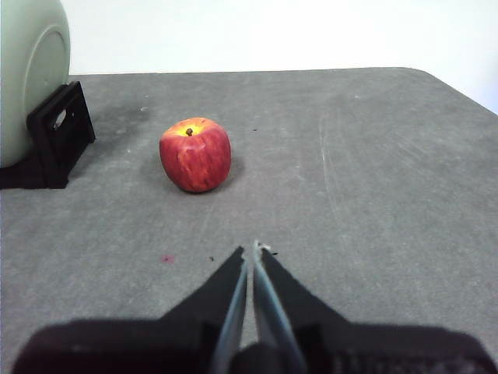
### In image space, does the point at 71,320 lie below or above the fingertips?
The point at 71,320 appears below the fingertips in the picture.

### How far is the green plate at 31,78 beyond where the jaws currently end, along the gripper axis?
225 mm forward.

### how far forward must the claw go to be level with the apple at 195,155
206 mm or so.

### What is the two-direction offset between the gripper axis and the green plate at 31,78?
It's 207 mm to the left and 47 mm up.

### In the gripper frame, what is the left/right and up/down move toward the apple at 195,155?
Aligning the claw with the apple at 195,155 in the gripper's frame takes 56 mm to the left and 21 mm down.

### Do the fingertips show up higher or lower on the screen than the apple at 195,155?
In the camera image, the fingertips appear lower than the apple at 195,155.

